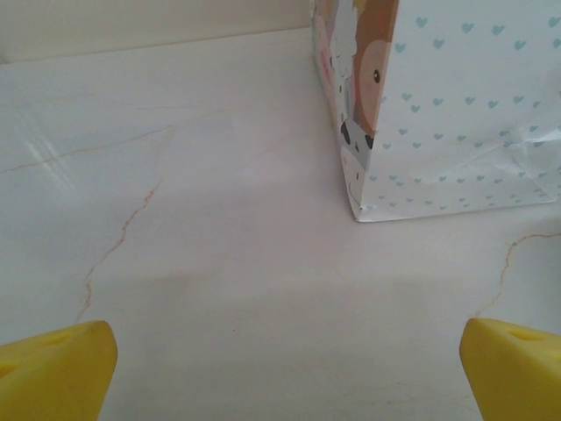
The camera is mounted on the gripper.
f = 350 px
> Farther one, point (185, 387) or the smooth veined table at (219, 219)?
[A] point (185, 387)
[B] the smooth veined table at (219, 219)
B
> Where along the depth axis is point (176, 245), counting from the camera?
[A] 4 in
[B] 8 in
B
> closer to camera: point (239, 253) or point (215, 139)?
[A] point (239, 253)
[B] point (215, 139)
A
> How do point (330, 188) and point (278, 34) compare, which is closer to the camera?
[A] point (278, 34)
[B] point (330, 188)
B
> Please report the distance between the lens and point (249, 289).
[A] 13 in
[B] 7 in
B
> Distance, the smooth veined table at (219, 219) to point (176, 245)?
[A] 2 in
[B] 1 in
B
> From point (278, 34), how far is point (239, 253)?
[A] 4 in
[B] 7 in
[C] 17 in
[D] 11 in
D
